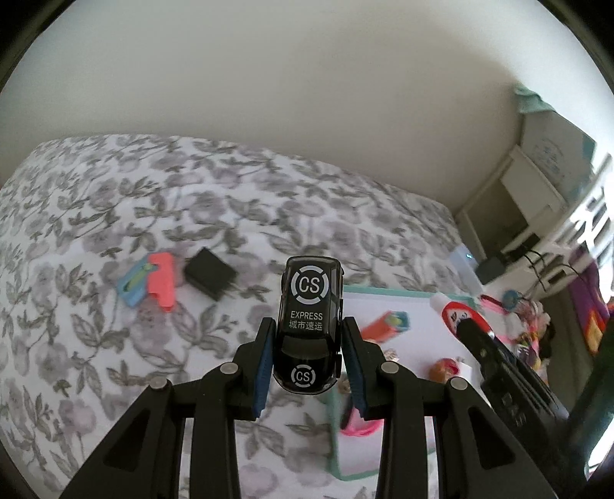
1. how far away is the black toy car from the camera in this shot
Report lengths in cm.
10
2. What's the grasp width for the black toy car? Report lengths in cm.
3
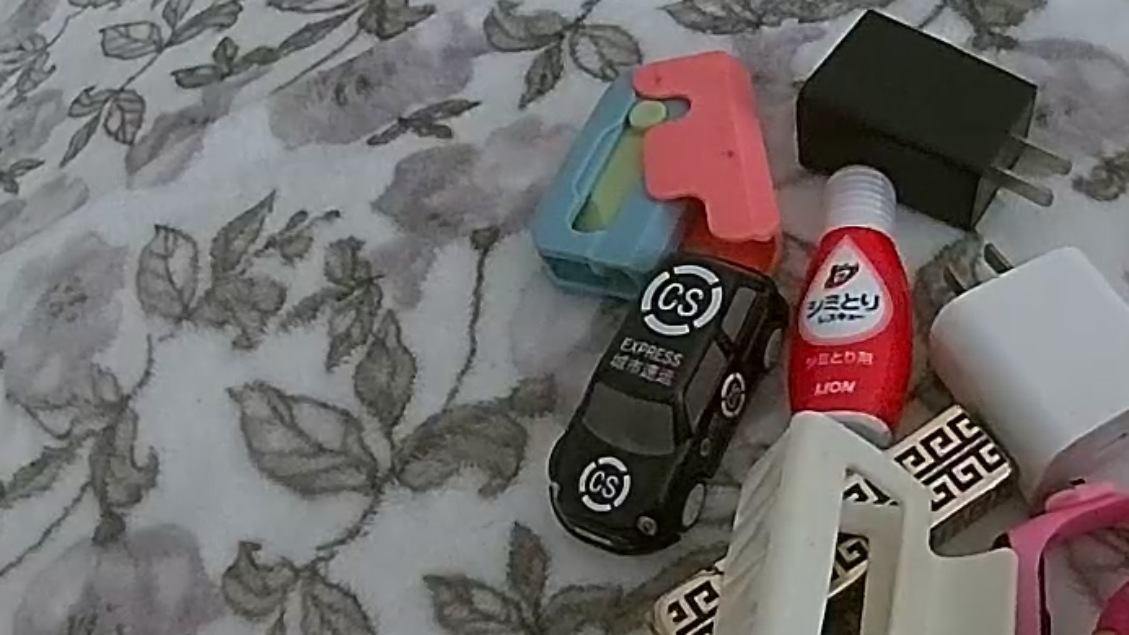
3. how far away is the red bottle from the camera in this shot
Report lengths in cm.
21
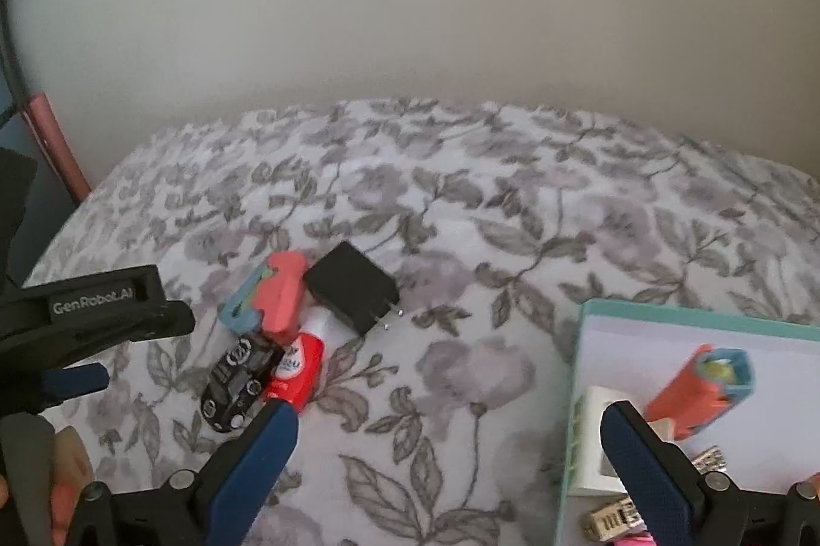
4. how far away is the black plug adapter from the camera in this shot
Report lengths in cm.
22
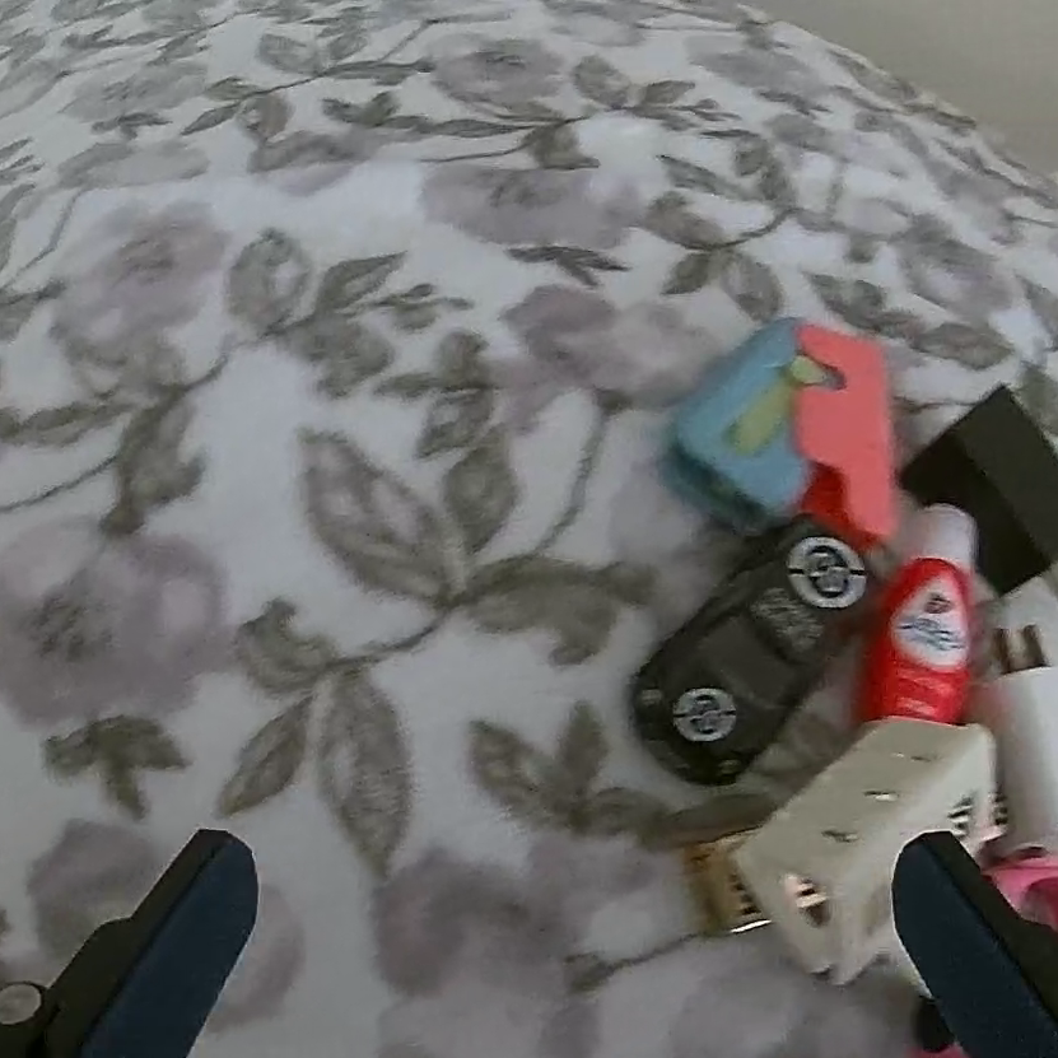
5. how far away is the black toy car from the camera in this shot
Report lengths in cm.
16
